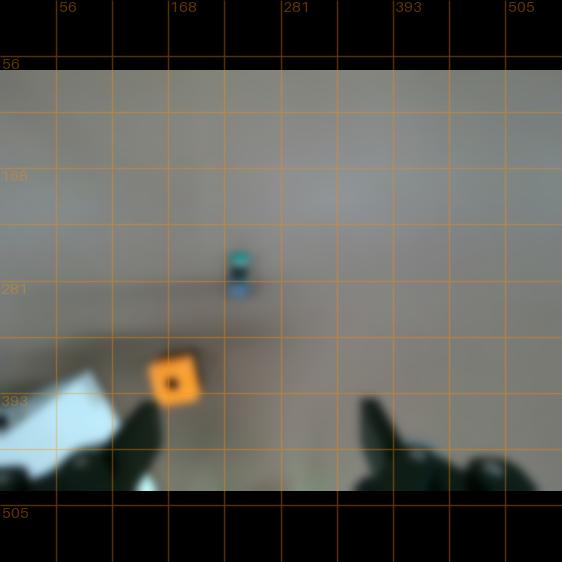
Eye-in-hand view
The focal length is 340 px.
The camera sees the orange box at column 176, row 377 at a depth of 598 mm.
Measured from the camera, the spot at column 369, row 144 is 593 mm away.
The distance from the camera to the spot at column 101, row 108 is 584 mm.
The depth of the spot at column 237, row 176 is 603 mm.
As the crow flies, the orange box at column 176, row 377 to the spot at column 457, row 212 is 585 mm.
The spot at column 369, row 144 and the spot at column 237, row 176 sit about 238 mm from each other.
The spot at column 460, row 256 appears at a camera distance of 626 mm.
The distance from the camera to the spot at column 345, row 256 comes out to 626 mm.
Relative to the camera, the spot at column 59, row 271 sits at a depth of 631 mm.
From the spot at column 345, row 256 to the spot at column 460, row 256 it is 214 mm.
